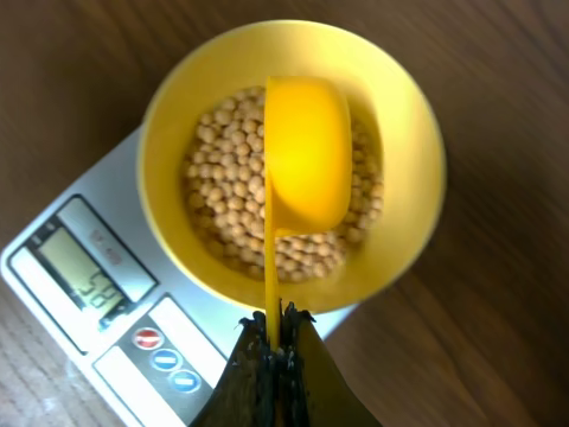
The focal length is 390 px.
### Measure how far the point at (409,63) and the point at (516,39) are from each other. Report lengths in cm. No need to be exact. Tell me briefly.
Estimated: 8 centimeters.

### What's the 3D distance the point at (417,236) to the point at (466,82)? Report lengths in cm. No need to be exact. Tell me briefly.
About 15 centimeters.

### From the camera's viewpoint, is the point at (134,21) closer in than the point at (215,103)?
No

